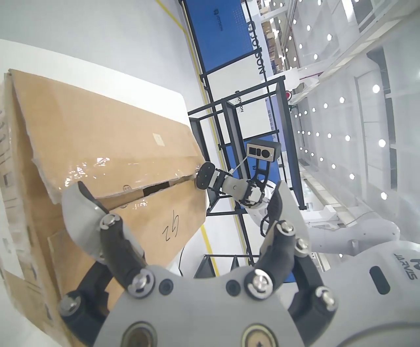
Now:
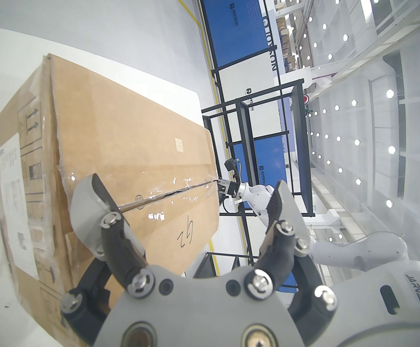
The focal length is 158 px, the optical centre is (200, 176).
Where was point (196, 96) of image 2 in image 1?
[181, 97]
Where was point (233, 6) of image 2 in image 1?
[217, 12]
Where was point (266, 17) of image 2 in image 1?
[250, 22]
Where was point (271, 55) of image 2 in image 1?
[258, 58]
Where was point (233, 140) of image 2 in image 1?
[225, 141]
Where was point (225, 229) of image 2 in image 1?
[222, 229]
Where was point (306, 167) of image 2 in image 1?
[295, 161]
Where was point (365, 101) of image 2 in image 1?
[352, 97]
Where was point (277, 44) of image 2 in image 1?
[262, 46]
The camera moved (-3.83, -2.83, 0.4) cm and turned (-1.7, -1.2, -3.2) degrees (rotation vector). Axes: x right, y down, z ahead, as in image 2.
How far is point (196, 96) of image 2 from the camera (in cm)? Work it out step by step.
In image 1: (181, 97)
Lens distortion: small
Without the rotation = (181, 97) rotated by (1.7, 1.2, 3.2) degrees = (189, 90)
Disparity in x = 189 − 196 = -7 px, too small to triangulate
Depth by eye ≈ 73.2 cm
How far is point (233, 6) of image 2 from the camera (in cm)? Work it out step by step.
In image 1: (217, 12)
Lens distortion: too large to triangulate
Depth by eye ≈ 244.5 cm
